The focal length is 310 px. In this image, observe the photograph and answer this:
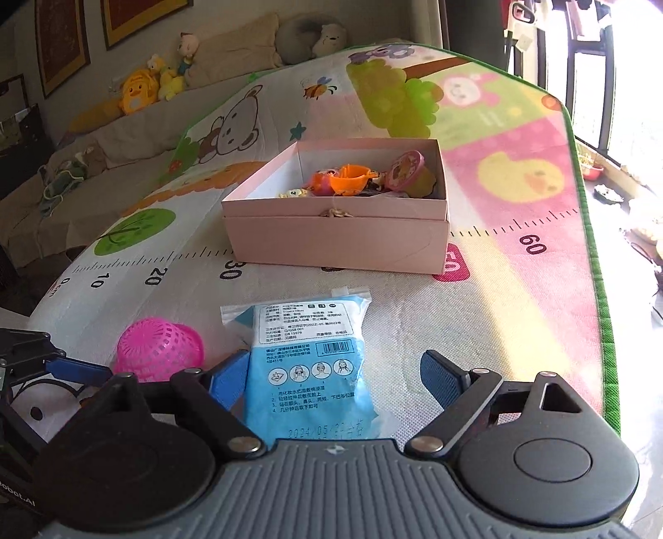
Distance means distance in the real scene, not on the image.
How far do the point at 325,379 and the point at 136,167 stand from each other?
1527 mm

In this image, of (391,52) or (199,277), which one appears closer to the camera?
(199,277)

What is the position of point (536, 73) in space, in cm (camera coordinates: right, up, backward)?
(239.7, 245.6, -246.9)

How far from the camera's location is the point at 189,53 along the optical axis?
1.13 metres

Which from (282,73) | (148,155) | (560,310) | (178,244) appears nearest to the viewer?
(560,310)

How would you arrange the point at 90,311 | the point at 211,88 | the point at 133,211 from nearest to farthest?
the point at 90,311, the point at 133,211, the point at 211,88

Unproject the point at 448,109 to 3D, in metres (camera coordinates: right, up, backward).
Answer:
(0.198, 0.296, -0.456)

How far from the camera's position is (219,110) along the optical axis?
812mm

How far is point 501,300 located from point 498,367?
6.7cm

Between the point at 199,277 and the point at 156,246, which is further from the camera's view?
the point at 156,246

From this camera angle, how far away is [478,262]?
26.5cm

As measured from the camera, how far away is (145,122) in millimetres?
1255

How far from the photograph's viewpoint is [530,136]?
37.1 centimetres

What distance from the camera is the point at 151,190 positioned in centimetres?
83.0

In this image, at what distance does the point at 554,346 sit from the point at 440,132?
40.7cm

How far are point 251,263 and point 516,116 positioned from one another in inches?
18.43

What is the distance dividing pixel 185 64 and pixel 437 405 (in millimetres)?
1737

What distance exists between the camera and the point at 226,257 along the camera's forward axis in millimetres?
320

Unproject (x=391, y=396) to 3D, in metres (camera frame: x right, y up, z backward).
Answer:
(0.034, -0.071, -0.177)

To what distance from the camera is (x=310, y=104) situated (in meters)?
0.59

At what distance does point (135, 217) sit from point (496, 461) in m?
0.59

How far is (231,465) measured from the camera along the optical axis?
0.160 feet

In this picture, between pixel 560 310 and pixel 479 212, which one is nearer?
pixel 560 310
